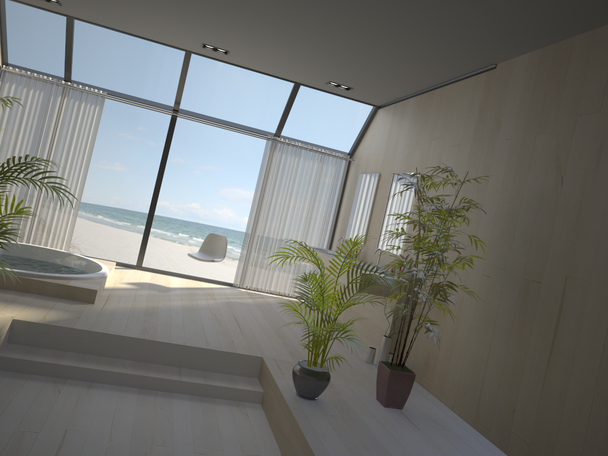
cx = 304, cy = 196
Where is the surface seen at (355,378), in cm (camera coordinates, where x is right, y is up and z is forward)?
(41, -144, 416)

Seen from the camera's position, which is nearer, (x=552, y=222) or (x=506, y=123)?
(x=552, y=222)

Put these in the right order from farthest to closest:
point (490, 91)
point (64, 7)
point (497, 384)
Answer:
point (64, 7) → point (490, 91) → point (497, 384)

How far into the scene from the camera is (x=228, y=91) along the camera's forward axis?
17.2 meters

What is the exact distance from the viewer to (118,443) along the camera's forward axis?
2.87 metres

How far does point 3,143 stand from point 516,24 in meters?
5.71

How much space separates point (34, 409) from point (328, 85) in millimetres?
4597

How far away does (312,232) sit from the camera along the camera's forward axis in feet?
23.7

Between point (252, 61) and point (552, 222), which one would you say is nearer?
point (552, 222)

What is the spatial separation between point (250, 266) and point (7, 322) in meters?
3.66

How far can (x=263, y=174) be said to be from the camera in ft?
23.1

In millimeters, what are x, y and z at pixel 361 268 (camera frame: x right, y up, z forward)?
(397, -491, 3603)

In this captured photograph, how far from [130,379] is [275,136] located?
13.4 feet

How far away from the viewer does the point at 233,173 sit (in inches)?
677

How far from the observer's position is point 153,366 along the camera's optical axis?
3.89 meters

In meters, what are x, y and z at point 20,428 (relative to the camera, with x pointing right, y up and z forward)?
(-1.50, -1.23, 2.79)

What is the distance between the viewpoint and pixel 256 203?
7.01 metres

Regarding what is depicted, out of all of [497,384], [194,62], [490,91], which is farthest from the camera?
[194,62]

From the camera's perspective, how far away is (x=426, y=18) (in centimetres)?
381

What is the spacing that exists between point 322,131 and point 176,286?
11837 mm

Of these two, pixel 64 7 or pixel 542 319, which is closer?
pixel 542 319

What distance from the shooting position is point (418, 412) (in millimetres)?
3694

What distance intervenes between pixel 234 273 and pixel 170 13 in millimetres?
12944
